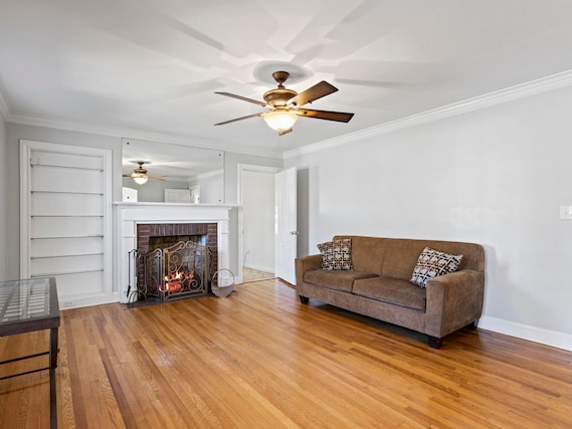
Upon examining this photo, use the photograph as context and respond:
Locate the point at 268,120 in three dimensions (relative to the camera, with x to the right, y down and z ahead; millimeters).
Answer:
(-147, -799, 2788)

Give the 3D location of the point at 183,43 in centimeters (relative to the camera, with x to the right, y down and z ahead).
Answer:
(-73, -122, 233)

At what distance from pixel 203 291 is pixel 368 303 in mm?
2558

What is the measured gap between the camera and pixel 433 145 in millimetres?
4063

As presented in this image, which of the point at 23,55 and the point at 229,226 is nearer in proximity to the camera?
the point at 23,55

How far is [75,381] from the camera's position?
7.75 ft

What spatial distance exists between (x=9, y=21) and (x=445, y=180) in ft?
13.7

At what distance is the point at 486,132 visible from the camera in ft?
11.8

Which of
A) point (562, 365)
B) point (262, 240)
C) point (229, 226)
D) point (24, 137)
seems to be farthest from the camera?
point (262, 240)

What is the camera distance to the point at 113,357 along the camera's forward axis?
277 cm

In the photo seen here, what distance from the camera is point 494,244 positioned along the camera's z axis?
3.53 m

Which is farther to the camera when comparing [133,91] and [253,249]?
[253,249]

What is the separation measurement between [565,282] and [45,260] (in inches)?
224

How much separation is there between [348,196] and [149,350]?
135 inches

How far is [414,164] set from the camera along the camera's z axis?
4261 millimetres

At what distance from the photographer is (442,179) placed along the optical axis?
398cm

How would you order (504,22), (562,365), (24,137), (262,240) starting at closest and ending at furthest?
(504,22), (562,365), (24,137), (262,240)

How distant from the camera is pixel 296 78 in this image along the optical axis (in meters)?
2.95

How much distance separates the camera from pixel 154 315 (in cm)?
393

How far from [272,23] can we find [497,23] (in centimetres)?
145

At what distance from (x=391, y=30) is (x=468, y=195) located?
225cm

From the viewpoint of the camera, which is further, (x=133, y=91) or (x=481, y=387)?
(x=133, y=91)

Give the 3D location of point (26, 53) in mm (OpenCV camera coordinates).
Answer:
(-1970, -1221, 2436)
